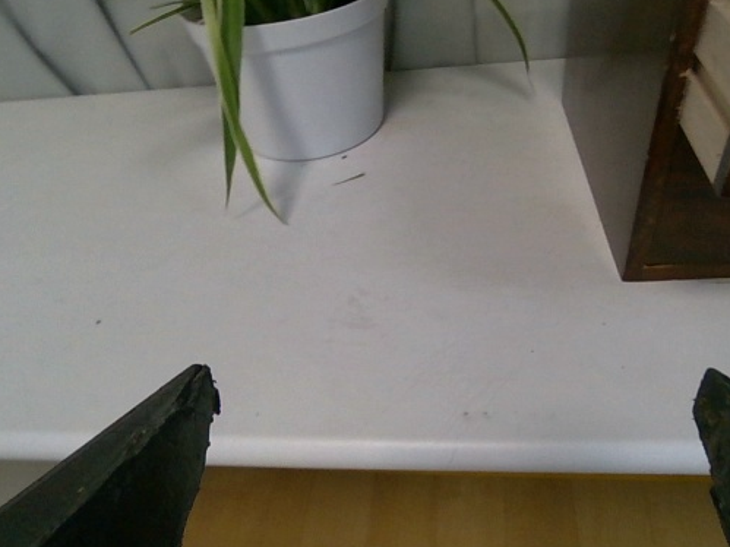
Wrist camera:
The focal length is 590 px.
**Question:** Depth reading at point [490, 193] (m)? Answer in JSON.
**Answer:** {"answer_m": 0.469}

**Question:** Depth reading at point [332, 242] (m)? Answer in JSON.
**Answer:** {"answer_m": 0.451}

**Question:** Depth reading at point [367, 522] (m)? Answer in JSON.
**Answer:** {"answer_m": 1.028}

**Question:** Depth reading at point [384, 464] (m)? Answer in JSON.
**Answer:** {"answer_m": 0.313}

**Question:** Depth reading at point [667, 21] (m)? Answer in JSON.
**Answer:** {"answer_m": 0.268}

